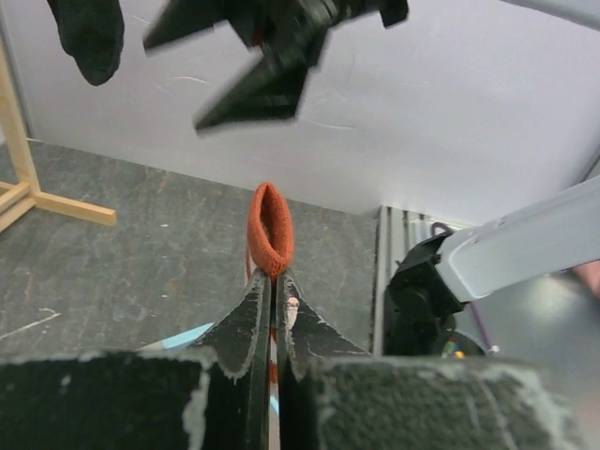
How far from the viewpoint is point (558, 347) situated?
55.3cm

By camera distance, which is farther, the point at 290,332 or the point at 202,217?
the point at 202,217

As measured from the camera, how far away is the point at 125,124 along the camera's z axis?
28.67 inches

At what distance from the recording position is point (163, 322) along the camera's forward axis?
0.48 m

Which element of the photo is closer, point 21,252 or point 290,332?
point 290,332

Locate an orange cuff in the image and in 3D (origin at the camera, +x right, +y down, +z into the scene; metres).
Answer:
(270,229), at (-0.012, 0.002, 0.158)

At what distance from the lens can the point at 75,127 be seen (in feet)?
2.46

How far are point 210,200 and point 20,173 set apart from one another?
28.4 cm

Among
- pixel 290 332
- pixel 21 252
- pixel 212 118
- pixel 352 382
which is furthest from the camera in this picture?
pixel 21 252

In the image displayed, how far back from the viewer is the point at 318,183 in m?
0.74

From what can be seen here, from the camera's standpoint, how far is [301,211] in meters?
0.71

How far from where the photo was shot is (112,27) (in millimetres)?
346

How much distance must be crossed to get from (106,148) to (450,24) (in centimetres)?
62.0

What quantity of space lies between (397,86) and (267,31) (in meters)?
0.36

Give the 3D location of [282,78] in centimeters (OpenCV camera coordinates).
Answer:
(-1.3, -10.4, 28.8)

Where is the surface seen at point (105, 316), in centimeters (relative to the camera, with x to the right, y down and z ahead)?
(-23.4, 11.0, 47.2)

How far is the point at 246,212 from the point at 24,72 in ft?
1.59

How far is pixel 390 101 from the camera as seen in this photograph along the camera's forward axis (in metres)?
0.64
